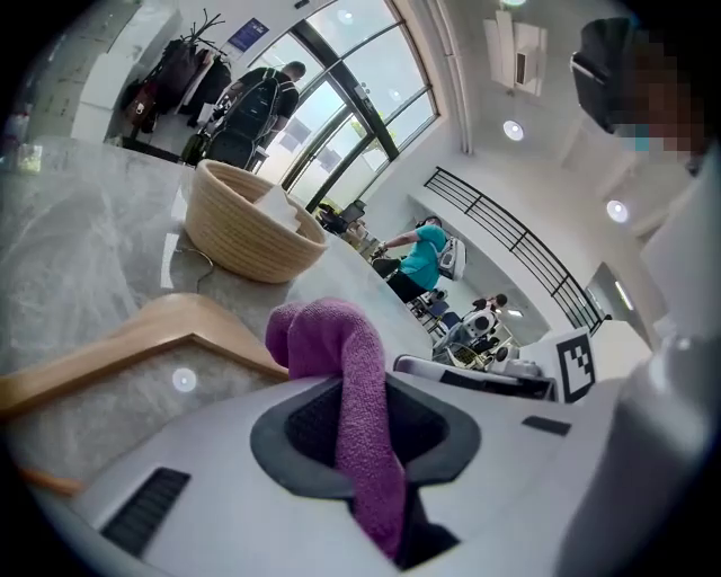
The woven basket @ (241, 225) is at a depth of 0.15 m.
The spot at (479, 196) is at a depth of 3.69 m.
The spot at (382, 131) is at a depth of 2.88 m.
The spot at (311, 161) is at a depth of 2.74 m.
